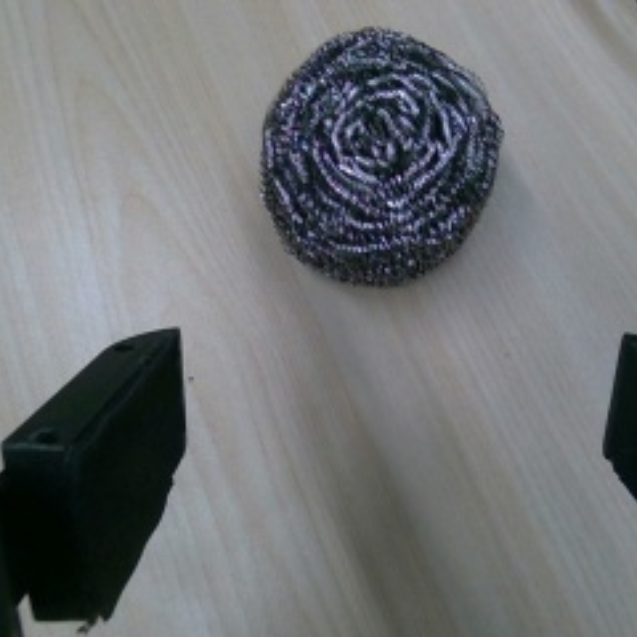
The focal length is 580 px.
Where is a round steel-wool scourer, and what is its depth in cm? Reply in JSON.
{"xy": [380, 134], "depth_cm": 13.1}
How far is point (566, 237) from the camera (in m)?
0.164
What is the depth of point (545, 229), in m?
0.164
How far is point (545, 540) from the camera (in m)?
0.148
